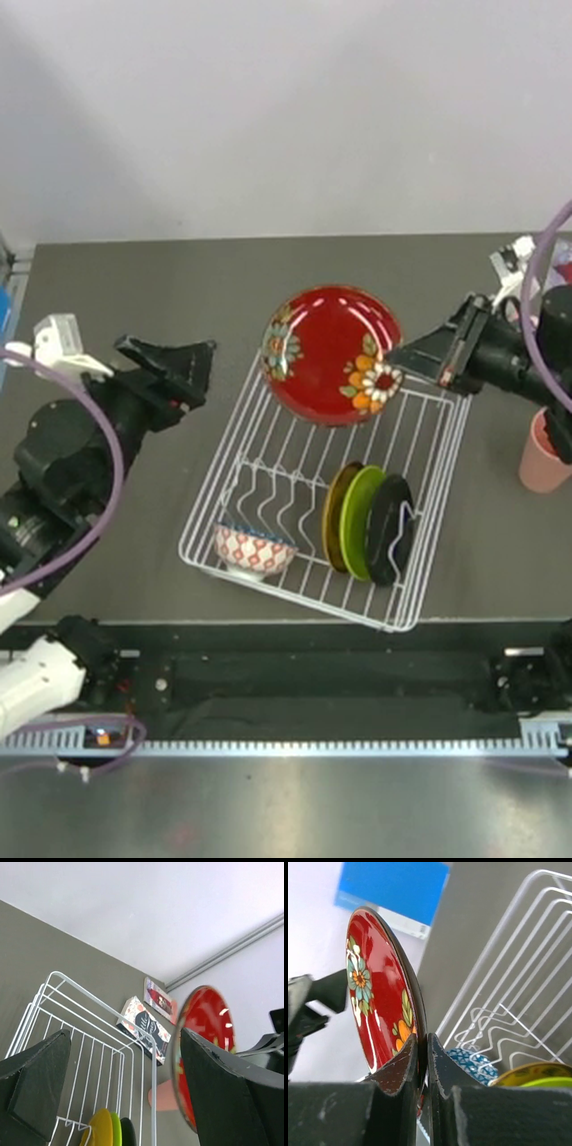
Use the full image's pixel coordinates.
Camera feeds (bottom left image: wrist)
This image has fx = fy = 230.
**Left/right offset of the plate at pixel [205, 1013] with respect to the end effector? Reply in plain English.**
Roughly 9.7 centimetres right for the plate at pixel [205, 1013].

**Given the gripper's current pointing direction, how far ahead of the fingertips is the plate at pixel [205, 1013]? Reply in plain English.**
Approximately 8.9 centimetres.

